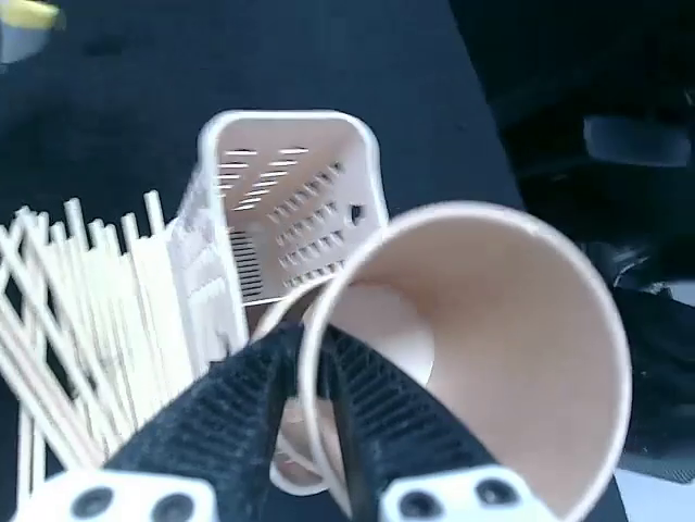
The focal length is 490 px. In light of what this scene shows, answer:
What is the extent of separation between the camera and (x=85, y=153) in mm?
309

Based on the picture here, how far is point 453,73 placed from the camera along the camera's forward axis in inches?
18.24

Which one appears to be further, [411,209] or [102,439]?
[411,209]

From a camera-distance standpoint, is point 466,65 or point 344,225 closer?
point 344,225

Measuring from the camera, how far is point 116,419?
0.296 m

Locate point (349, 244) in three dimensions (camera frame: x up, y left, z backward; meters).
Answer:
(0.005, -0.004, -0.257)

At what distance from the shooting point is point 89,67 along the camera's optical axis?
0.318 metres

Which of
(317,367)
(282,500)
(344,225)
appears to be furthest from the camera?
(282,500)

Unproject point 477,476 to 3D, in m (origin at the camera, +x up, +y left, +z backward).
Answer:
(-0.036, -0.022, -0.079)

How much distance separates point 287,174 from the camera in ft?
0.911

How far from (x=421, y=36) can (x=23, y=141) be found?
33.3 centimetres

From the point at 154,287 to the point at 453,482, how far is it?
27.3cm

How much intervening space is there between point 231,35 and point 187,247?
185 millimetres

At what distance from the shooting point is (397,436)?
0.301ft

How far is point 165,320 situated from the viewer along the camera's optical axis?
31.4cm

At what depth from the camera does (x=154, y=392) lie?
0.306 metres

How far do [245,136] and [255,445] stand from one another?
16.1 centimetres

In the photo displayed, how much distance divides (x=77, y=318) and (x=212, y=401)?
0.236 metres

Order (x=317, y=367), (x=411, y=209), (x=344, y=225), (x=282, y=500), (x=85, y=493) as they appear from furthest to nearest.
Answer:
1. (x=411, y=209)
2. (x=282, y=500)
3. (x=344, y=225)
4. (x=317, y=367)
5. (x=85, y=493)

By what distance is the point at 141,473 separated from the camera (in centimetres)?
7.9

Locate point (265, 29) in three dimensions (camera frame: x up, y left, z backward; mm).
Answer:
(171, 58, -378)

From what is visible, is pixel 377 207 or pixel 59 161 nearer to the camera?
pixel 377 207

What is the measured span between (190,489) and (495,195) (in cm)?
43.6
